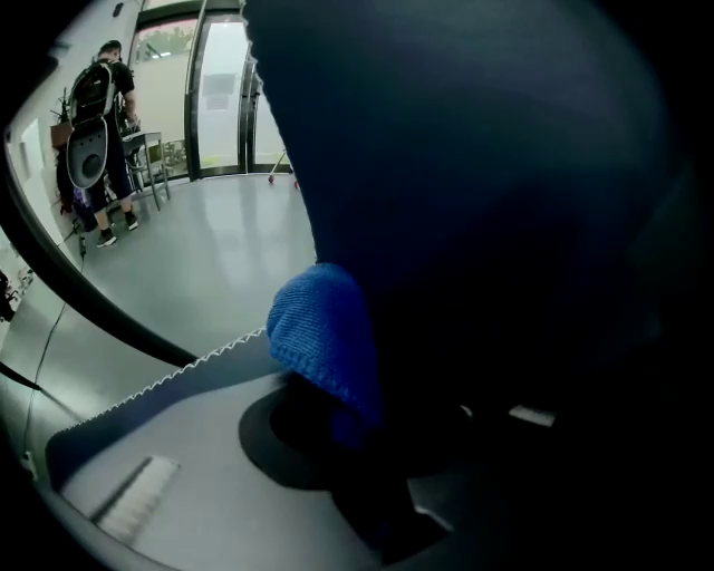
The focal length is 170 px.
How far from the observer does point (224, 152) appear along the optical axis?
1698mm

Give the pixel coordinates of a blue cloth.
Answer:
(322, 340)

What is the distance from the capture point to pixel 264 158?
6.843 feet

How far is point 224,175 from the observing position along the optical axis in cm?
191.4
